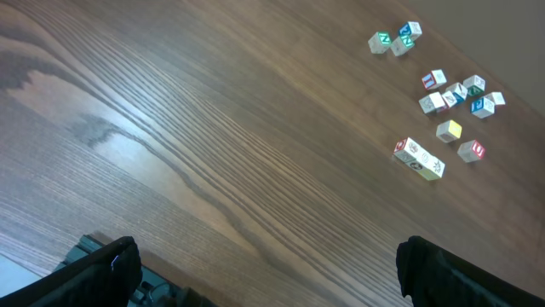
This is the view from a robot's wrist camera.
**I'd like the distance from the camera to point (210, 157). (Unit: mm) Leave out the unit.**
404

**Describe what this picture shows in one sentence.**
A wrist or gripper camera looks down at a brown wood-grain surface with a scattering of small white blocks with coloured markings, and two black gripper fingers at the bottom edge.

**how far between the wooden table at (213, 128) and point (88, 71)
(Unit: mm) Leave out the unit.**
190

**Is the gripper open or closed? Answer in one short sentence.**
The gripper is open.

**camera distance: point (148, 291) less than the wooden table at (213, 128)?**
Yes.

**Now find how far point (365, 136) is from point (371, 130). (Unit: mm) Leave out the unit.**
21

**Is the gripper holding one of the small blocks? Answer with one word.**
No

